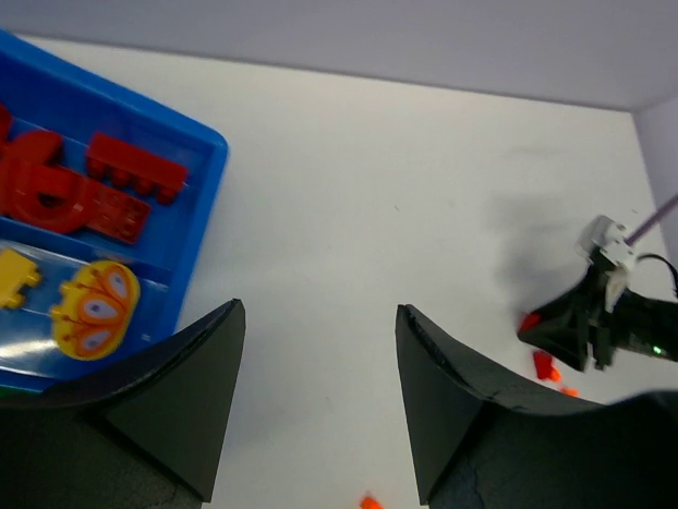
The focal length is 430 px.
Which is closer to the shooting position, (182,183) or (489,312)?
(182,183)

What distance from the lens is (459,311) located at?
0.477 m

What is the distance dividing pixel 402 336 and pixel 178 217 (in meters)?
0.247

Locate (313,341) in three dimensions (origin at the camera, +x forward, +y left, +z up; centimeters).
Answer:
(37.8, 2.3, -7.8)

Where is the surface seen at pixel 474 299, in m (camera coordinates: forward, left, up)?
(0.492, -0.156, -0.052)

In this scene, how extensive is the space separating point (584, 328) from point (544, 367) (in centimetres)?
12.2

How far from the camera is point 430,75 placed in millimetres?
495

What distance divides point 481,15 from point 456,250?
0.775ft

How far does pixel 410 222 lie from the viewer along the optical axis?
462mm

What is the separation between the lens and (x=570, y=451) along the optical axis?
4.4 cm

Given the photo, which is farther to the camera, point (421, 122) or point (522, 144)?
point (522, 144)

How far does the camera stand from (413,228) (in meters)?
0.462

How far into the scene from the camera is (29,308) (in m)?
0.268

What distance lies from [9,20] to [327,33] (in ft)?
0.775

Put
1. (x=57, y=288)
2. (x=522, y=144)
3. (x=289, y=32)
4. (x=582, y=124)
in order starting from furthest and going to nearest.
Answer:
(x=582, y=124)
(x=522, y=144)
(x=289, y=32)
(x=57, y=288)

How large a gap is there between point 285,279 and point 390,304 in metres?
0.116

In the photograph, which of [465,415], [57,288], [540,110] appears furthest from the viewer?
[540,110]

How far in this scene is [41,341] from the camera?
26.9cm

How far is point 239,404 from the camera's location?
336 millimetres

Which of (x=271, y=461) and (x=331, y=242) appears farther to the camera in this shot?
(x=331, y=242)

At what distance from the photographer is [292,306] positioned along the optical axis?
0.374 metres

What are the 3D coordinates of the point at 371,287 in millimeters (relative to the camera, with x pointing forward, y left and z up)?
(421, -32, -32)

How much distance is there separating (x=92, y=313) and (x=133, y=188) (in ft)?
0.319
